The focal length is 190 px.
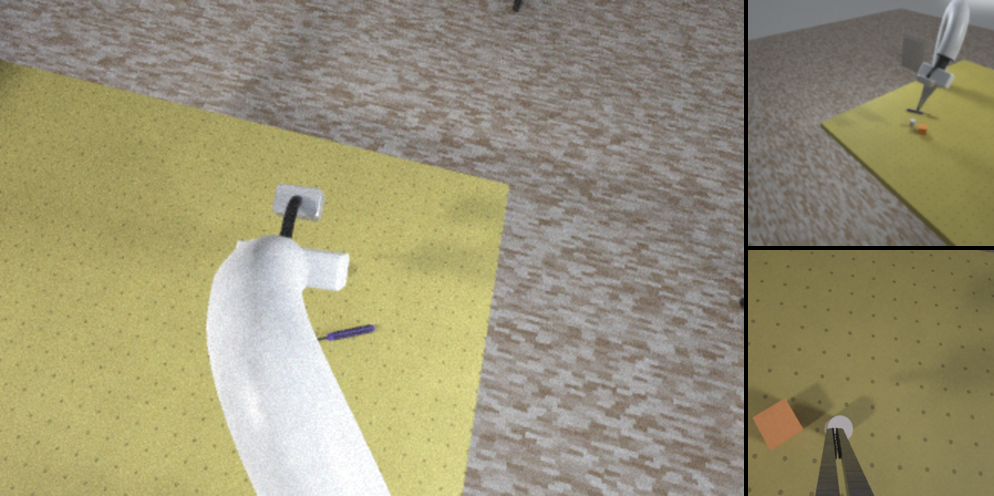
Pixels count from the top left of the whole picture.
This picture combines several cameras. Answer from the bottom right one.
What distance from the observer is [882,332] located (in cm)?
24.7

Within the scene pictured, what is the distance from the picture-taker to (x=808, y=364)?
20.5cm

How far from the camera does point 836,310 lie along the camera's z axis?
236 millimetres

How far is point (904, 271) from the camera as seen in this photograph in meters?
0.287

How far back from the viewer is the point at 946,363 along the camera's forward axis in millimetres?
262

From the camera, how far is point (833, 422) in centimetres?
16.7

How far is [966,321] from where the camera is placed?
29.2 cm
